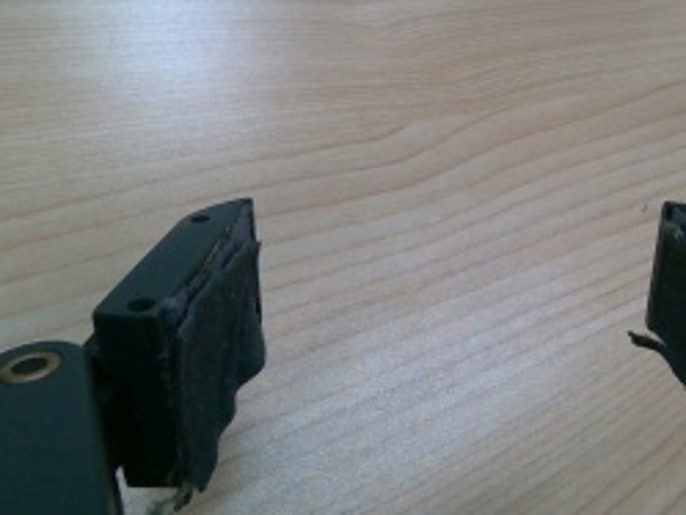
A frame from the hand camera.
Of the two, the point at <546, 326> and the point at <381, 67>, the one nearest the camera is the point at <546, 326>.
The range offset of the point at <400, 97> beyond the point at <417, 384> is 57 millimeters.
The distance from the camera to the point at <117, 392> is 68 millimeters.
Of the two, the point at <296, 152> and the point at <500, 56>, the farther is the point at <500, 56>.
